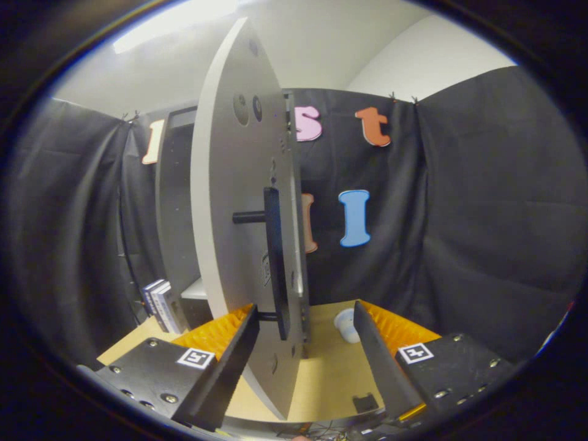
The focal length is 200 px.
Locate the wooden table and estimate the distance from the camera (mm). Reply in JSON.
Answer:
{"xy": [326, 373], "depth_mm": 460}

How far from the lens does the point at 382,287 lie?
3.461ft

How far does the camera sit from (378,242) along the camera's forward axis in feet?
3.31

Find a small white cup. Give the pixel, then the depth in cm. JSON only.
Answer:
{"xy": [346, 324], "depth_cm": 66.3}

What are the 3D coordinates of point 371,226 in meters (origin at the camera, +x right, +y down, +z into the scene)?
(0.406, 0.036, 1.000)

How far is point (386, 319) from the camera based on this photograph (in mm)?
109

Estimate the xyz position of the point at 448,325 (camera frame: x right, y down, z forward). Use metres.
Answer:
(0.885, 0.693, 0.742)

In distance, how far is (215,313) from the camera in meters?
0.13

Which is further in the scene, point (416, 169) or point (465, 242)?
point (416, 169)

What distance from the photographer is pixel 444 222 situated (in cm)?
87.6

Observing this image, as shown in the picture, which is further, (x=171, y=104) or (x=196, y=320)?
(x=171, y=104)

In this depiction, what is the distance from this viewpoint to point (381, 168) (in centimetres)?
96.7

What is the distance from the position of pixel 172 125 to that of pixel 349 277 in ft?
3.68

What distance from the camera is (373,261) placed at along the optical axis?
3.345 feet

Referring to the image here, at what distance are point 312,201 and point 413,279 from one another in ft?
2.84

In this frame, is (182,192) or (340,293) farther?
(340,293)

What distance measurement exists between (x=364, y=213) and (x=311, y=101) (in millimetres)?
751

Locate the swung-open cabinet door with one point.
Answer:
(234, 202)

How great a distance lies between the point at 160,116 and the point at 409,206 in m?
1.58

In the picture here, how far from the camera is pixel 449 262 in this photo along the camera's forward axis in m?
0.83
